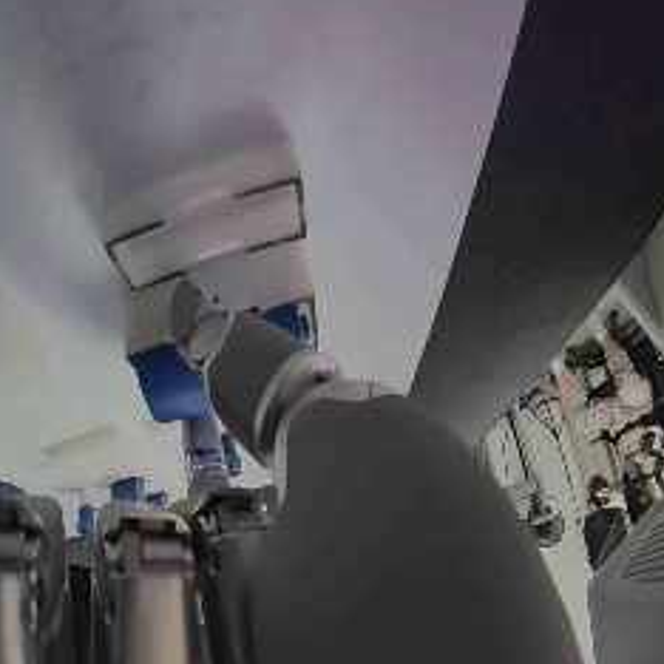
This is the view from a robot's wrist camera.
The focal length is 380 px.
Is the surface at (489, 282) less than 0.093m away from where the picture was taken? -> no
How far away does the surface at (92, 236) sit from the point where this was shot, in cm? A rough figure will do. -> Somewhere near 10cm.
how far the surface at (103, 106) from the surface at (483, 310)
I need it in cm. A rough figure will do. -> I'd say 19cm.
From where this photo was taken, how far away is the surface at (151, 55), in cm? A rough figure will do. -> It's about 8cm away.
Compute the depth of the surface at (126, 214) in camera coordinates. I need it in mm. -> Approximately 98mm.
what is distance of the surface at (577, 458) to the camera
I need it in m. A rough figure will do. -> It's roughly 2.43m from the lens.
